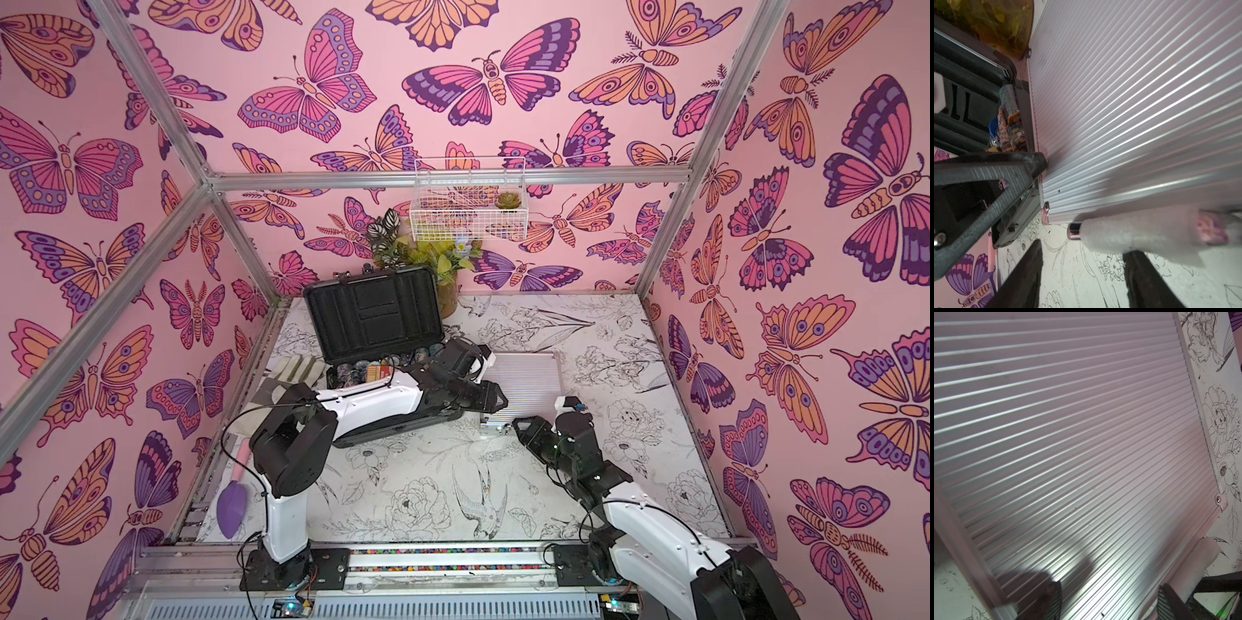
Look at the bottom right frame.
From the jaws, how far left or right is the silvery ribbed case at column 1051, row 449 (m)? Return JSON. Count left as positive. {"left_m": 0.030}
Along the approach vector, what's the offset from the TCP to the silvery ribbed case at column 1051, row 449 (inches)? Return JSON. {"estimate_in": 1.3}
